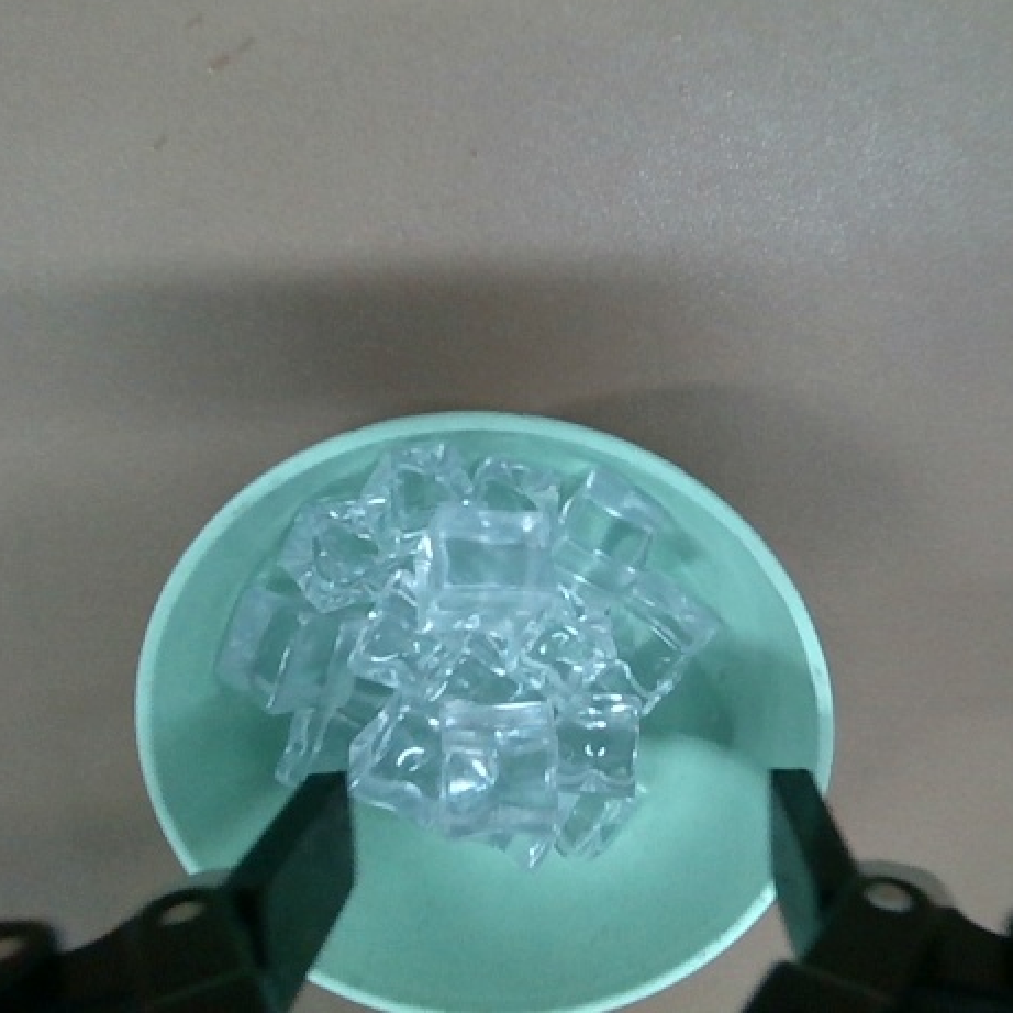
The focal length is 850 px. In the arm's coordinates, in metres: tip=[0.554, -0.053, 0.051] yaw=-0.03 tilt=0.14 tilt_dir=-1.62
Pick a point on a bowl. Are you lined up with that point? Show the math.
Bowl: pixel (447, 926)
Spot straight below the gripper: (567, 719)
Error right in the image ≈ -0.029 m
Error up in the image ≈ -0.049 m
Image right, in the arm's axes = (cos(yaw), sin(yaw)) = (cos(-0.03), sin(-0.03)) = (1.000, -0.030)
Image up, in the arm's axes = (-sin(yaw), cos(yaw)) = (0.030, 1.000)
Move = error right × image right + error up × image up = -0.029 × (1.000, -0.030) + (-0.049) × (0.030, 1.000) = (-0.030, -0.048) m
New position = tip + move = (0.554, -0.053) + (-0.030, -0.048) = (0.524, -0.101) m
Distance to move = √((-0.030)² + (-0.048)²) = 0.057 m
Lined up (within 0.02 m)? 0.057 ≥ 0.02, so no
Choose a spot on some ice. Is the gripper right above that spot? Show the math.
Ice: pixel (502, 748)
Spot straight below the gripper: (567, 719)
Error right in the image ≈ -0.015 m
Error up in the image ≈ -0.006 m
Image right, in the arm's axes = (cos(yaw), sin(yaw)) = (cos(-0.03), sin(-0.03)) = (1.000, -0.030)
Image up, in the arm's axes = (-sin(yaw), cos(yaw)) = (0.030, 1.000)
Move = error right × image right + error up × image up = -0.015 × (1.000, -0.030) + (-0.006) × (0.030, 1.000) = (-0.015, -0.006) m
New position = tip + move = (0.554, -0.053) + (-0.015, -0.006) = (0.539, -0.059) m
Distance to move = √((-0.015)² + (-0.006)²) = 0.016 m
Lined up (within 0.02 m)? 0.016 < 0.02, so yes
